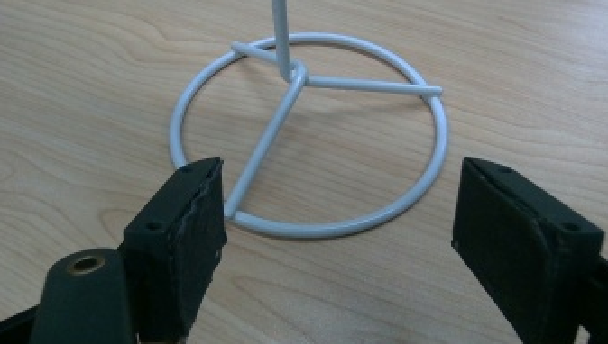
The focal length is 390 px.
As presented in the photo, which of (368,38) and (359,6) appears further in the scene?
(359,6)

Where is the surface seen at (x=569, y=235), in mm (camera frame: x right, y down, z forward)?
(45, 11, 66)

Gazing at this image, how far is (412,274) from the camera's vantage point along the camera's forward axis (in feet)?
0.486

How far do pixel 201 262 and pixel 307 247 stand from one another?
78 mm

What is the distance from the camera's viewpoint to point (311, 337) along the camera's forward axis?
136 millimetres

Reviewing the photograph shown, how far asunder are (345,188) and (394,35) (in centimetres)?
12.1

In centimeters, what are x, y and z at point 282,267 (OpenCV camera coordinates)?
(-0.8, 3.6, 15.1)

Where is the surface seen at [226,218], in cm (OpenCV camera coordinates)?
(-3.2, 1.9, 16.2)

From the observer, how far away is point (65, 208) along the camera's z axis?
0.170 m

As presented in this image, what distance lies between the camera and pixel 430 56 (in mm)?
227

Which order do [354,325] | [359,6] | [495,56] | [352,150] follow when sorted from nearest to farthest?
[354,325] < [352,150] < [495,56] < [359,6]

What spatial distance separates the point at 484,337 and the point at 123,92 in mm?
205

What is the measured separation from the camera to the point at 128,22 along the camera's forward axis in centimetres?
25.7

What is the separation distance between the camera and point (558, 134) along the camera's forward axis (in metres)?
0.188

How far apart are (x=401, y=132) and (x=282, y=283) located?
9.3cm

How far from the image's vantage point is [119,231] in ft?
0.532

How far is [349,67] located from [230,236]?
4.74 inches

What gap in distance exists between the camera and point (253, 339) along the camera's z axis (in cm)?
13.6

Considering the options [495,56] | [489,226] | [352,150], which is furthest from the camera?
[495,56]

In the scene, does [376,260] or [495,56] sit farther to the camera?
[495,56]

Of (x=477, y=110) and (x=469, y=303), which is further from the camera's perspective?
(x=477, y=110)

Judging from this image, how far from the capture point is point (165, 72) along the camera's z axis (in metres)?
0.224

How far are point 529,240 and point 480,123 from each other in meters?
0.134
